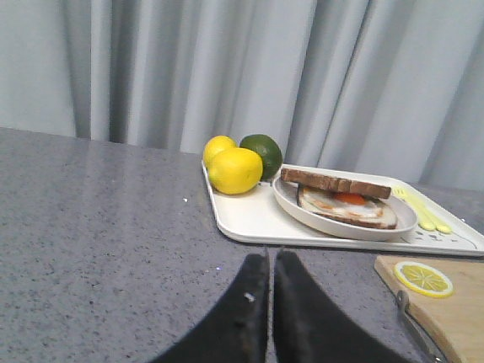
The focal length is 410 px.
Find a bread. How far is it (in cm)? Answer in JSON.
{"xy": [321, 181], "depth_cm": 51.0}
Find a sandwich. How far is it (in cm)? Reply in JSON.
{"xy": [341, 200], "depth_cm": 54.4}
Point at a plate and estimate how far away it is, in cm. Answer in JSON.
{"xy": [372, 236], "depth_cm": 48.0}
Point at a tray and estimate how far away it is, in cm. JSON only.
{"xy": [251, 216], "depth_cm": 51.3}
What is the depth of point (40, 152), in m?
0.572
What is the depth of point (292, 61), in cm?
69.4
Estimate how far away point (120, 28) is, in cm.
64.9
